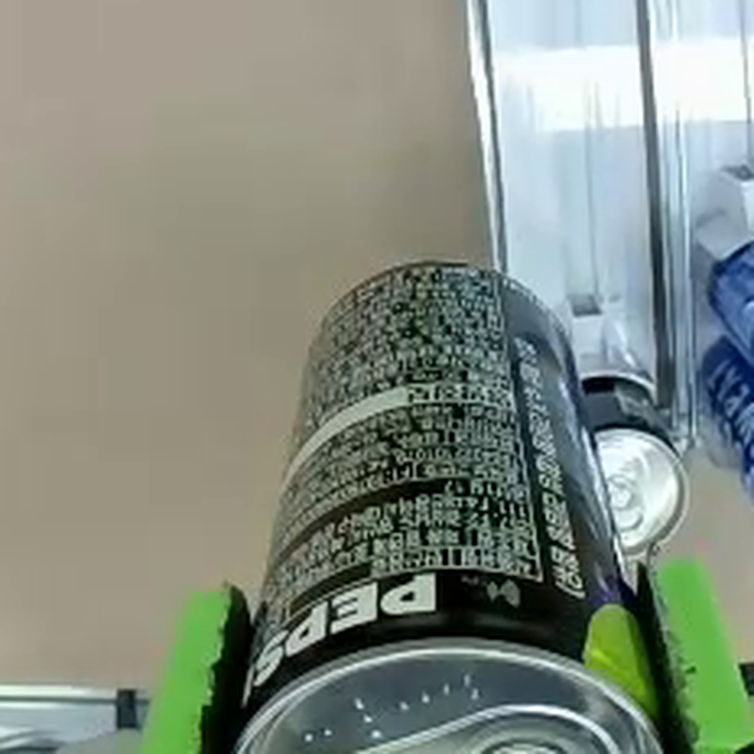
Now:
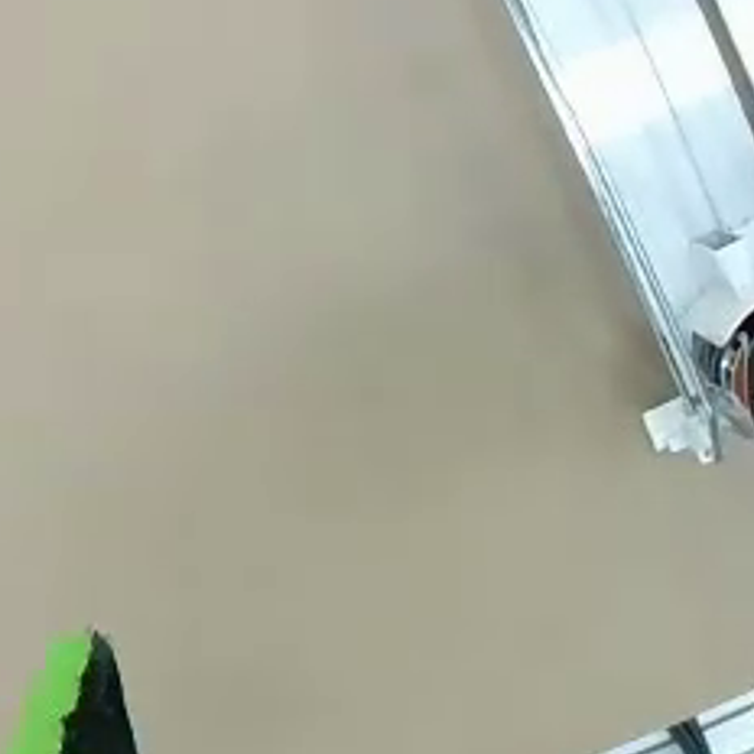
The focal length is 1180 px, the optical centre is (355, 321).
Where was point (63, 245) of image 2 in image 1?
[47, 119]
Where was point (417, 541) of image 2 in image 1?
[258, 460]
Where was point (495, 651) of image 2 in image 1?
hidden
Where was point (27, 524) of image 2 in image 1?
out of view
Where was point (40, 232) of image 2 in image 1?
[32, 101]
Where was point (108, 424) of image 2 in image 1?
[37, 278]
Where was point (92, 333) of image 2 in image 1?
[48, 199]
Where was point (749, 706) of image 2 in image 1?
hidden
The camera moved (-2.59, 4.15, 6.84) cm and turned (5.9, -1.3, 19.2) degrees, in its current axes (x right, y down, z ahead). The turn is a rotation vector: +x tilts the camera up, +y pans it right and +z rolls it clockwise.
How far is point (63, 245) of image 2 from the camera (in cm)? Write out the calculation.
Same point in image 1: (47, 119)
Lens distortion: too large to triangulate
Estimated depth ≈ 47.1 cm
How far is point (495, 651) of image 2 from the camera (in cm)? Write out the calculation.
Same point in image 1: hidden, so can't triangulate
Estimated depth ≈ 49.0 cm
